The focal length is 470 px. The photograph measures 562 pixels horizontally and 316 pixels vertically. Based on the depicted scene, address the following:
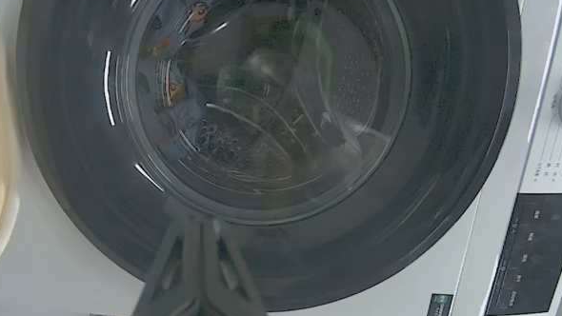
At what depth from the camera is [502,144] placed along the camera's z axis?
18.59 inches

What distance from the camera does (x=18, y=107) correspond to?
46.1cm

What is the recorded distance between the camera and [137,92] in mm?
500

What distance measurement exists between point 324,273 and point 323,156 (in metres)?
0.127

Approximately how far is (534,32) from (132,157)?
0.421 meters

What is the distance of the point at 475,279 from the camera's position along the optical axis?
0.567 m

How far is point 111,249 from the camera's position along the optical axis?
495 millimetres

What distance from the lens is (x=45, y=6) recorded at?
42.6 cm

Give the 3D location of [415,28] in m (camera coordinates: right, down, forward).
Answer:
(0.125, -0.123, 0.471)

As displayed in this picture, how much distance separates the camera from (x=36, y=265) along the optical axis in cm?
55.5

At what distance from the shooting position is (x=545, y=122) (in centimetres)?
51.3

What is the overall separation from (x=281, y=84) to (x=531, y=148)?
0.873 feet

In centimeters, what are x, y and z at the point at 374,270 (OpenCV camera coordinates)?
(9.6, 11.9, 50.4)

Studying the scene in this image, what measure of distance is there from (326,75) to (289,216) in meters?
0.156

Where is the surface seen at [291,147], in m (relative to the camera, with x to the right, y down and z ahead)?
(0.010, -0.011, 0.524)

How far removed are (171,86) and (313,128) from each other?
0.163 m

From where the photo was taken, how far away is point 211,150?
53.0 cm

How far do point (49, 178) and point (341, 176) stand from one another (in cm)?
31.3
